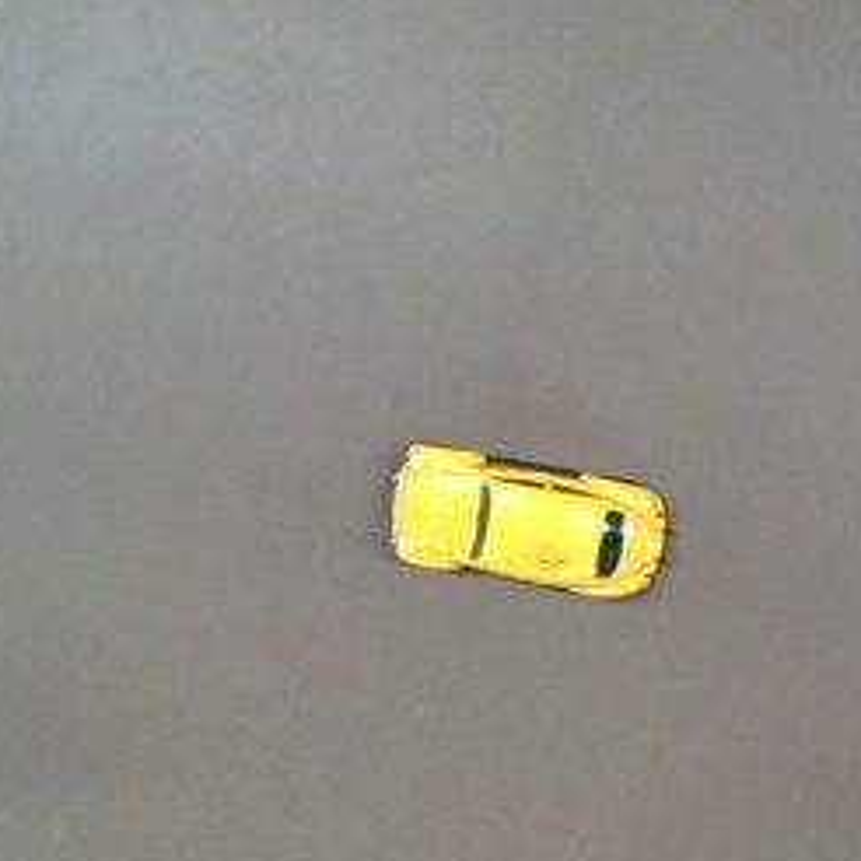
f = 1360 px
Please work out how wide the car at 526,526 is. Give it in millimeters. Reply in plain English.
Edge to edge, the car at 526,526 spans 43 mm.
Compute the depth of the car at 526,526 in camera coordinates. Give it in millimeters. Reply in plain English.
The car at 526,526 sits 505 mm from the camera.
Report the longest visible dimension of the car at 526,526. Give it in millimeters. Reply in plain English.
The length of the car at 526,526 is about 108 mm.
